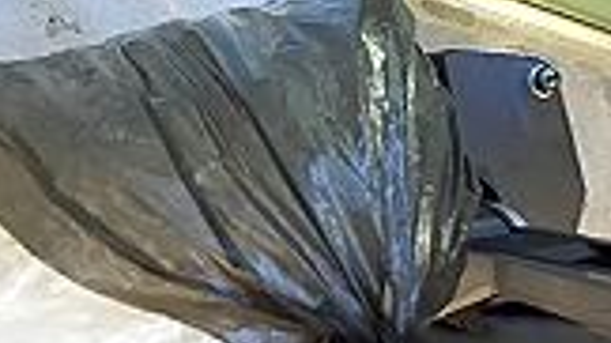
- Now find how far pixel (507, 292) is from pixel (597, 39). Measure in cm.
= 114.6
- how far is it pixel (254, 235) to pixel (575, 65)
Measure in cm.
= 126.7
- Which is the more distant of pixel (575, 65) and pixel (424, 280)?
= pixel (575, 65)
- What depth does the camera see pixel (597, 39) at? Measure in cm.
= 103.7
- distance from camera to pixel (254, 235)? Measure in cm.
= 13.4
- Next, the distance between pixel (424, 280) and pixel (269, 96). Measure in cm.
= 9.8
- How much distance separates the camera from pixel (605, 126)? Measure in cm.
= 106.9
